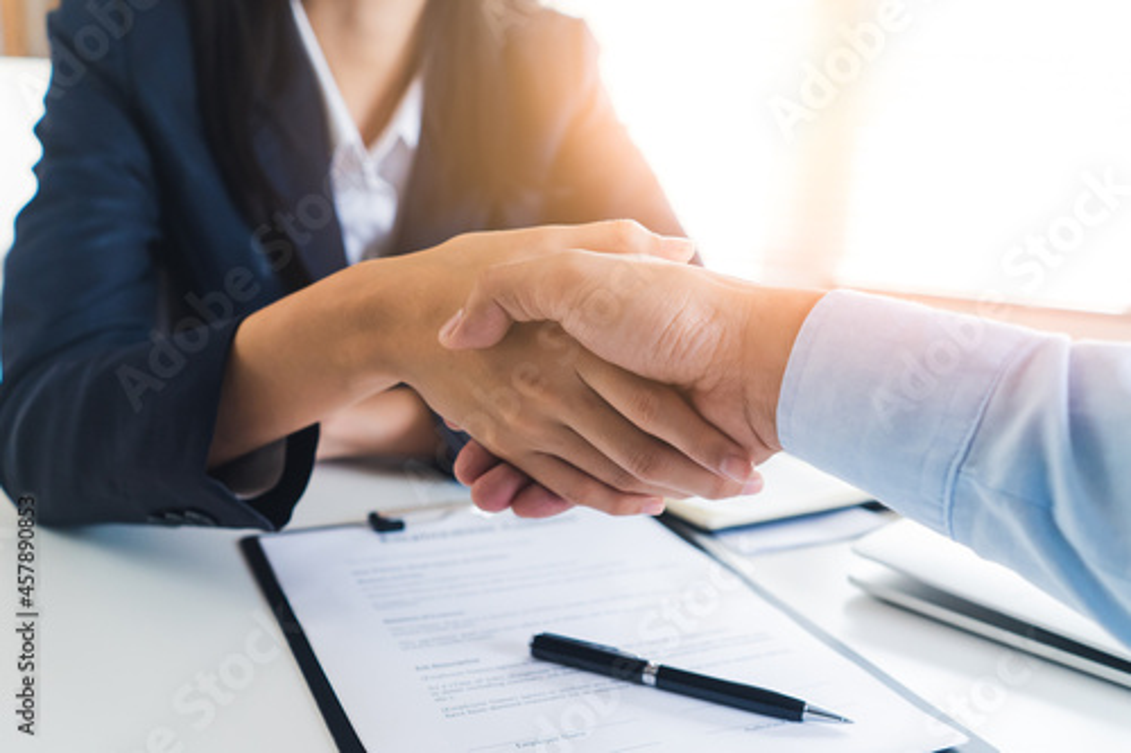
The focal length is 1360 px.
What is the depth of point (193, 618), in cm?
52.6
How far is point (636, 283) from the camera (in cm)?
53.8
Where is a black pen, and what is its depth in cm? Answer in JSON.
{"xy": [675, 679], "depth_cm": 48.5}
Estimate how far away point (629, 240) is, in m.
0.59
